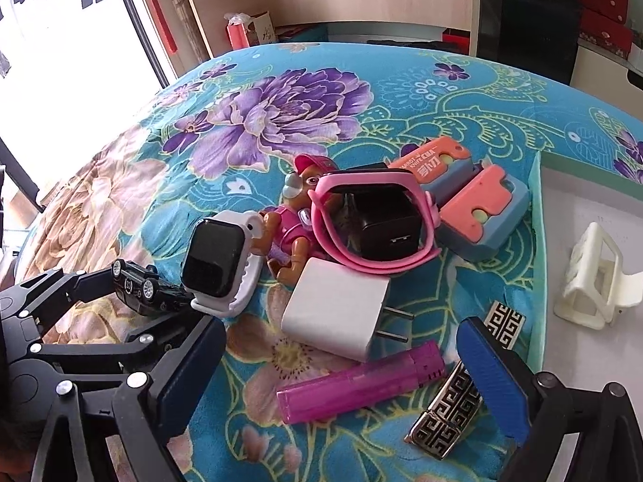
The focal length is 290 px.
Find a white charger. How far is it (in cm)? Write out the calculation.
Pixel: (336, 306)
Edges: (338, 354), (361, 273)
Apparent size = √((361 - 338)² + (354 - 273)²) = 84 px
True size ≈ 4.0 cm
Depth = focal length × true size / apparent size = 290 × 4.0 / 84 = 13.8 cm
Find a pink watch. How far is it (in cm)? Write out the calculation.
Pixel: (341, 180)
Edges: (312, 226), (439, 217)
Apparent size = √((439 - 312)² + (226 - 217)²) = 127 px
True size ≈ 6.0 cm
Depth = focal length × true size / apparent size = 290 × 6.0 / 127 = 13.7 cm
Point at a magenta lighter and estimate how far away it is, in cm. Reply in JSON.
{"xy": [357, 387], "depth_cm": 12.0}
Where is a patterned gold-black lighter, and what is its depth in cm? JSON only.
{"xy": [441, 425], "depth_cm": 9.8}
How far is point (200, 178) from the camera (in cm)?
23.4
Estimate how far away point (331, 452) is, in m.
0.108
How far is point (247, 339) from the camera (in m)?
0.146
